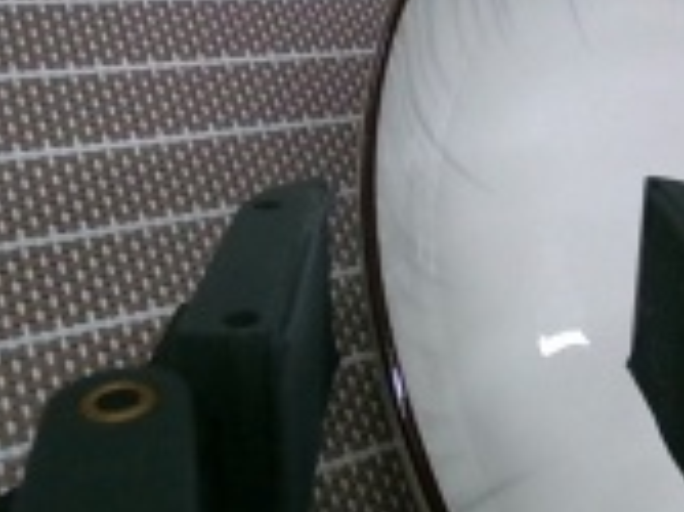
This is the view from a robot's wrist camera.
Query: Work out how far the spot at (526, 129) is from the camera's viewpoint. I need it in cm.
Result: Approximately 15 cm
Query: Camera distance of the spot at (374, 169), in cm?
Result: Approximately 9 cm
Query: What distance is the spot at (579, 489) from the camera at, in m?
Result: Approximately 0.12 m
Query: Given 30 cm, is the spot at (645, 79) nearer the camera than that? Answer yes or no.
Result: Yes
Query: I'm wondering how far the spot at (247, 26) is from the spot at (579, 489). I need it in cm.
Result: Approximately 9 cm
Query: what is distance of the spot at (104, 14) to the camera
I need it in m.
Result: Approximately 0.14 m
